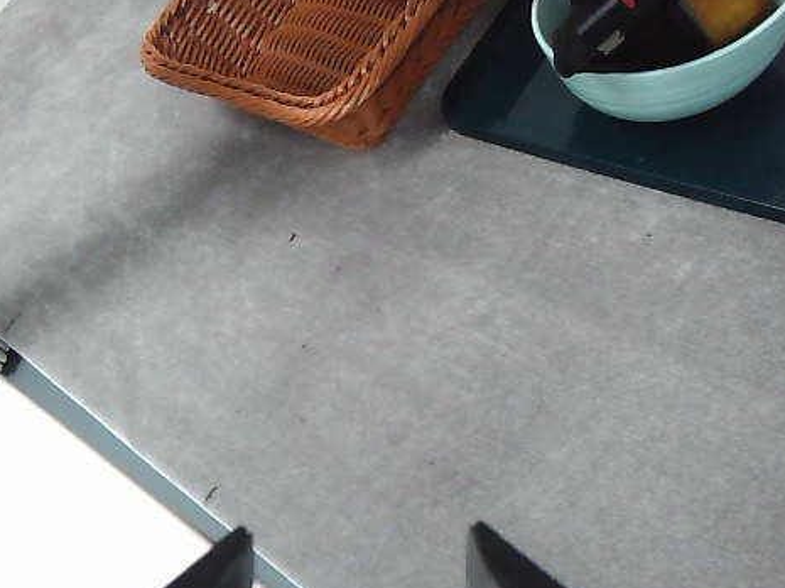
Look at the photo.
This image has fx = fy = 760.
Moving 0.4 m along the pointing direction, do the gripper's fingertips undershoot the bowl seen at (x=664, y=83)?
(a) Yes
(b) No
(b) No
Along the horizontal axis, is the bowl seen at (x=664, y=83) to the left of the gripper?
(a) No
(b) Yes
(a) No
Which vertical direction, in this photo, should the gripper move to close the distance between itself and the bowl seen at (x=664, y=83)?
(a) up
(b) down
(a) up
